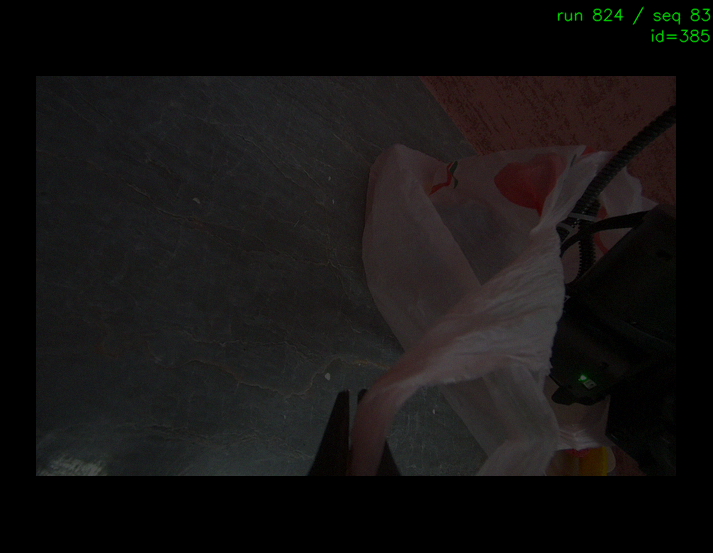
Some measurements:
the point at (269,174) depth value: 0.24 m
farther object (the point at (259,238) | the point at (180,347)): the point at (259,238)
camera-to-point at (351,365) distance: 0.24 m
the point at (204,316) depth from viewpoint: 0.18 m
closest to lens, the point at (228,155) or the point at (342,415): the point at (342,415)
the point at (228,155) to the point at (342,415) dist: 0.24 m
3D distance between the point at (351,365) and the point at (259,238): 0.15 m
